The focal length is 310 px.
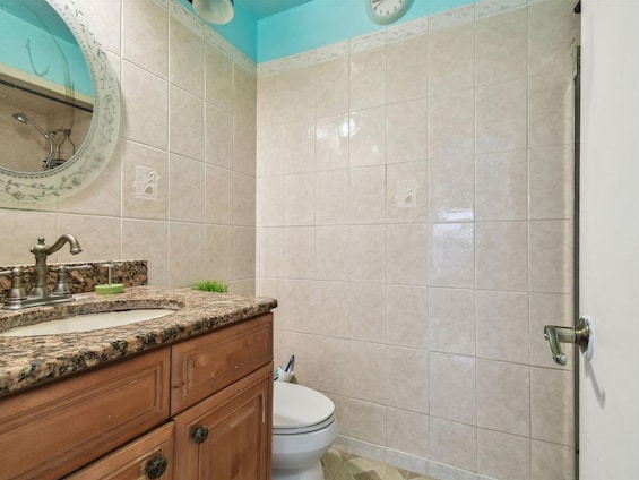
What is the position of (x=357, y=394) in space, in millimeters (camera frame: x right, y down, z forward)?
(200, 798, 1605)

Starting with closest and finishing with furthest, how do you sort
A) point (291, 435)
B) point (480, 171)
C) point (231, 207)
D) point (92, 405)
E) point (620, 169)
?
point (620, 169) < point (92, 405) < point (291, 435) < point (480, 171) < point (231, 207)

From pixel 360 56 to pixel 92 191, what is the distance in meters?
1.37

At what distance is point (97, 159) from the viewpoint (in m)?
1.08

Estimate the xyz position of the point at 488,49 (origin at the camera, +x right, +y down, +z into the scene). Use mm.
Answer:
(740, -836, 1351)

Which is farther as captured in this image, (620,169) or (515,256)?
(515,256)

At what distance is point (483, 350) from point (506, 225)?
549 mm

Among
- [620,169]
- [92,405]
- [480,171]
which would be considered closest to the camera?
[620,169]

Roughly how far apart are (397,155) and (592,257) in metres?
1.07

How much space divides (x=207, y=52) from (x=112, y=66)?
1.75 feet

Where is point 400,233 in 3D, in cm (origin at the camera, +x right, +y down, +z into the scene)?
(40, -3, 150)

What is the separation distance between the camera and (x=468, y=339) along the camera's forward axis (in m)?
1.37

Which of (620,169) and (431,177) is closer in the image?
(620,169)

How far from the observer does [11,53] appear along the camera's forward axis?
913mm

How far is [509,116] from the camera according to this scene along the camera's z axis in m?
1.31

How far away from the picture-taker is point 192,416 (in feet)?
2.23

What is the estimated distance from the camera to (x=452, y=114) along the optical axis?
141 centimetres

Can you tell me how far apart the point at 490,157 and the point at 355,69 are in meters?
0.81

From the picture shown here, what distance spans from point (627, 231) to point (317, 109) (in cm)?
155

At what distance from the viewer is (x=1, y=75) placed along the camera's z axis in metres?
0.89

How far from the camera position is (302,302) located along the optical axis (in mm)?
1743

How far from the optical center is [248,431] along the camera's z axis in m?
0.85

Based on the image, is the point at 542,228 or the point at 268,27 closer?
the point at 542,228
